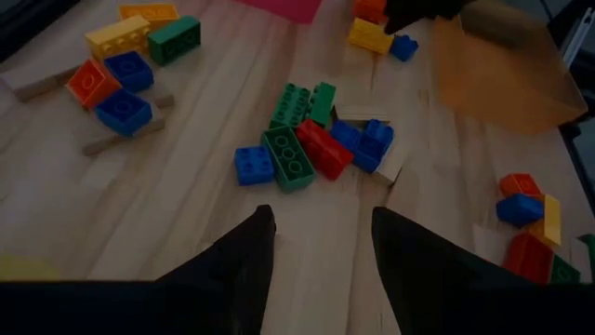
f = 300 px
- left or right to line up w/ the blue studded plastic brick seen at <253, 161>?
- left
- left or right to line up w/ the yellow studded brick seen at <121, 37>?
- left
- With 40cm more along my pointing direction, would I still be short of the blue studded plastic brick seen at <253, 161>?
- No
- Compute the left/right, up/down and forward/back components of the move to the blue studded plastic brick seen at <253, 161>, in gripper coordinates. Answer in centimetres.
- Left by 5.5cm, down by 3.5cm, forward by 17.8cm.
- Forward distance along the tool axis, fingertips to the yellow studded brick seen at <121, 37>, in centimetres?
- Approx. 24.7cm.
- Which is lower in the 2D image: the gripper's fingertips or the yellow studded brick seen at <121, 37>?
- The gripper's fingertips.
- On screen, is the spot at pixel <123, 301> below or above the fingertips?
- Below.
